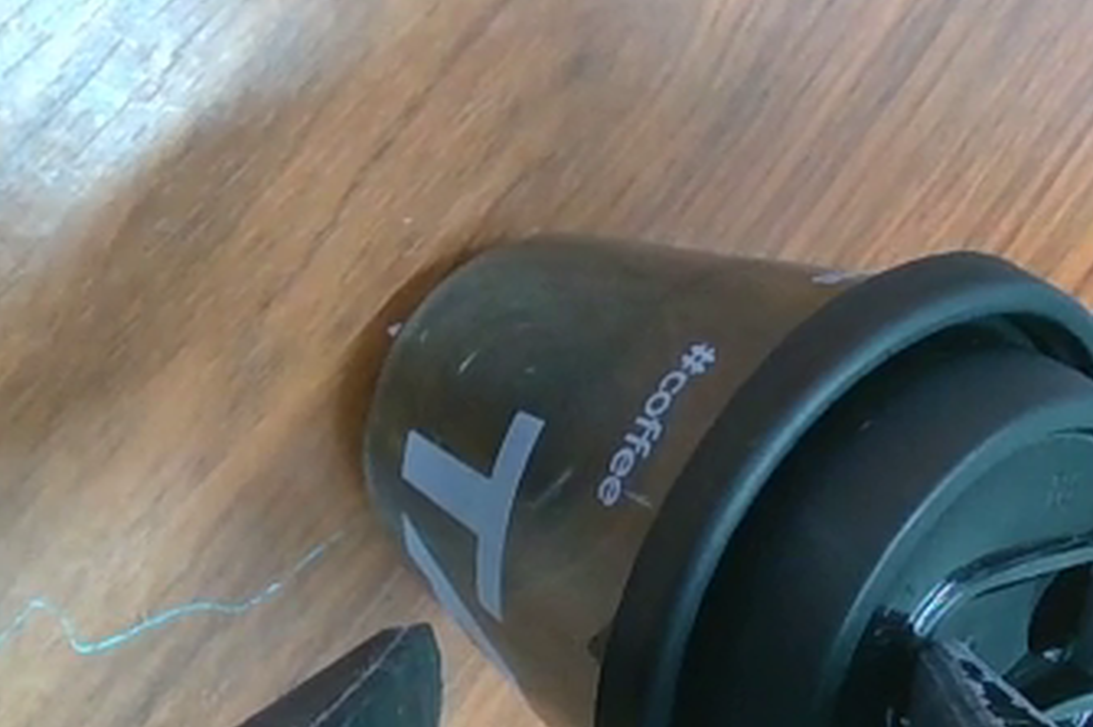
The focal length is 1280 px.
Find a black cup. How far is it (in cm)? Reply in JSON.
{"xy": [696, 484], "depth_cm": 13.2}
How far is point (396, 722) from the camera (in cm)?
12.8
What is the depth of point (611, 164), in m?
0.223
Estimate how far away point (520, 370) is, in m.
0.168
